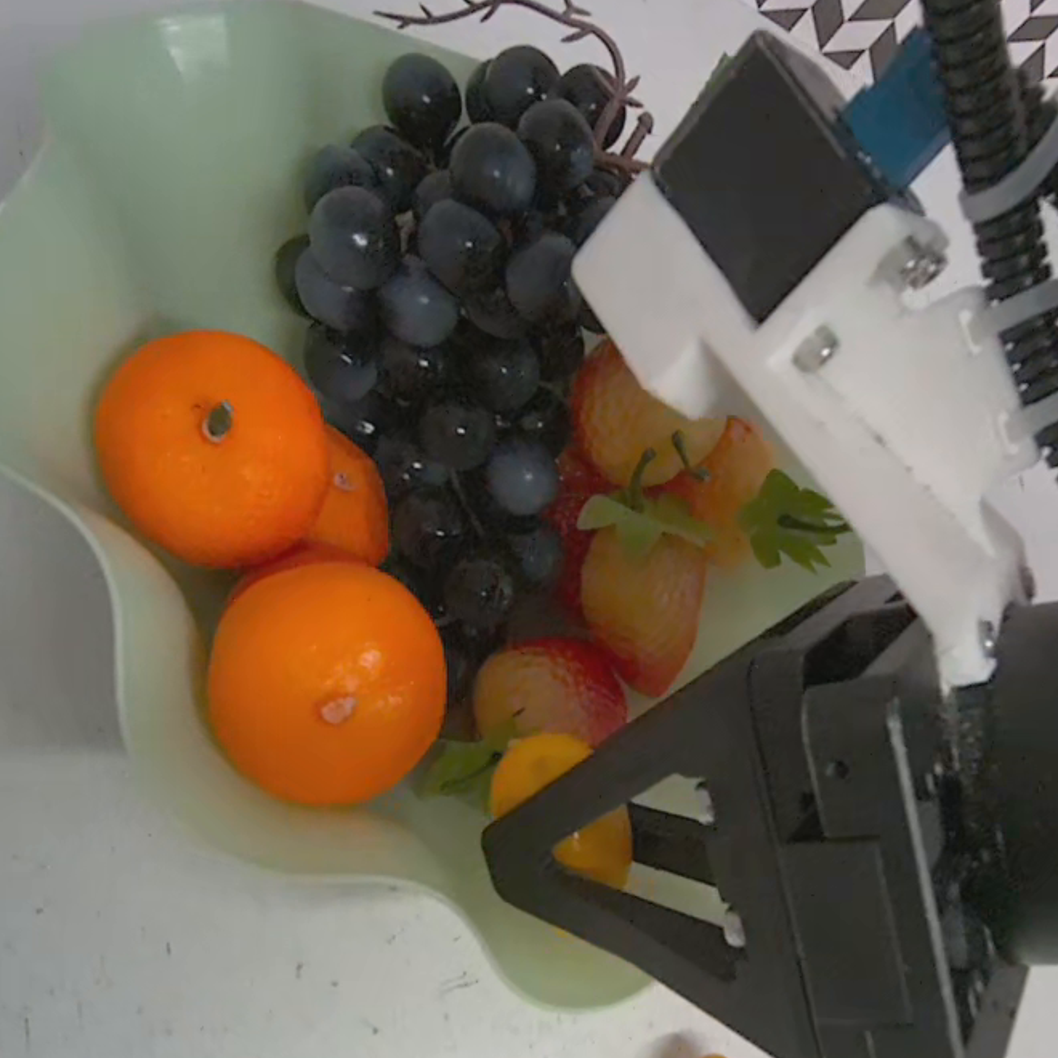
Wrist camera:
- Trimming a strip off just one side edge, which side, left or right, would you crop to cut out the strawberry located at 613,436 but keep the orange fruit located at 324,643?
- right
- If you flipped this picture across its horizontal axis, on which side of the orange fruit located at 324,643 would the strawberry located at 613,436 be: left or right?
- right
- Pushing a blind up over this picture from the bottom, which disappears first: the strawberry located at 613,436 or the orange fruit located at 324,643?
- the orange fruit
